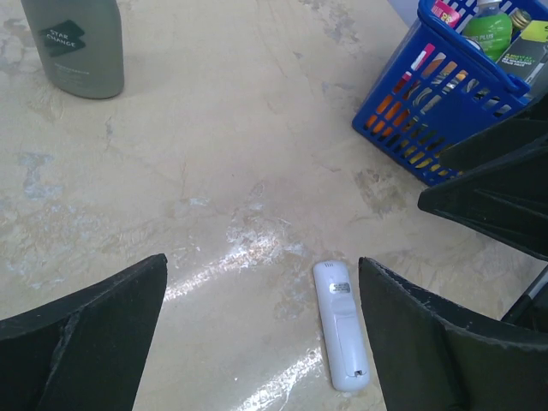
the blue basket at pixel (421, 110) side relative to gripper (left/right) ... Right
forward fingertip travel left to the blue basket ... 315 millimetres
range to the remote from gripper tips ... 261 millimetres
